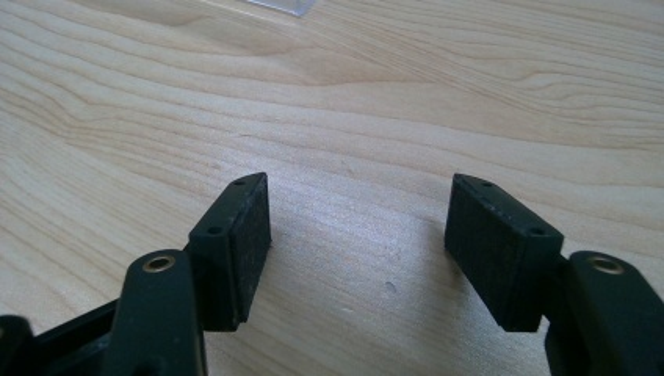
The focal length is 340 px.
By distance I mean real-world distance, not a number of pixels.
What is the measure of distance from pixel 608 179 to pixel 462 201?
75 mm

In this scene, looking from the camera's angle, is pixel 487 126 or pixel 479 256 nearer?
pixel 479 256

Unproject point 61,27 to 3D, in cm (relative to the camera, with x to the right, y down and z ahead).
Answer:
(-12.6, -7.5, 15.8)

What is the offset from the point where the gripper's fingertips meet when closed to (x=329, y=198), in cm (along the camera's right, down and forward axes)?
(-0.9, -0.3, 0.3)

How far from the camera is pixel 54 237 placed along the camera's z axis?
108 mm

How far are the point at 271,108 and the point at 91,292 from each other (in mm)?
85

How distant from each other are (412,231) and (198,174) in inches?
2.99

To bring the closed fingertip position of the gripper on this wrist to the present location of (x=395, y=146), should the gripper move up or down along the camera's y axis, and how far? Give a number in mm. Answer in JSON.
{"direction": "up", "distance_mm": 22}

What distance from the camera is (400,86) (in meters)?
0.14

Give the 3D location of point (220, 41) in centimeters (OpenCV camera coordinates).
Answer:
(-5.1, -6.6, 15.4)

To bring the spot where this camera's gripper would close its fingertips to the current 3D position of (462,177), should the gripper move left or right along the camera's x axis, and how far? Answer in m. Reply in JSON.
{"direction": "right", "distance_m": 0.026}

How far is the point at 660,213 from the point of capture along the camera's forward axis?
114 mm

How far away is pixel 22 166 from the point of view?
12.1cm

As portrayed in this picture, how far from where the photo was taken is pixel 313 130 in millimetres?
129

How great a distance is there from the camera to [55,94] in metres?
0.14

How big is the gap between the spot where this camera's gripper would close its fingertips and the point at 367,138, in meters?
0.03

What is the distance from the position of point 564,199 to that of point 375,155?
6.6cm

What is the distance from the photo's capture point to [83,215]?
4.40 inches

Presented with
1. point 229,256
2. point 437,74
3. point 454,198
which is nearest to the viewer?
point 229,256

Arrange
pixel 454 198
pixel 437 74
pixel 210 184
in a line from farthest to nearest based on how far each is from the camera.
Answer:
pixel 437 74 > pixel 210 184 > pixel 454 198

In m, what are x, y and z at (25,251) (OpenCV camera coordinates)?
(-0.095, 0.020, 0.106)

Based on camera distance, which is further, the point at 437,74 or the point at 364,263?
the point at 437,74

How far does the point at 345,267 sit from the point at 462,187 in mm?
42

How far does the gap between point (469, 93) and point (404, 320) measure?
0.10 meters

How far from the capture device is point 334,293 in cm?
10.0

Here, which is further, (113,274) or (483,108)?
(483,108)

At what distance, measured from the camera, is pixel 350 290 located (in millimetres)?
100
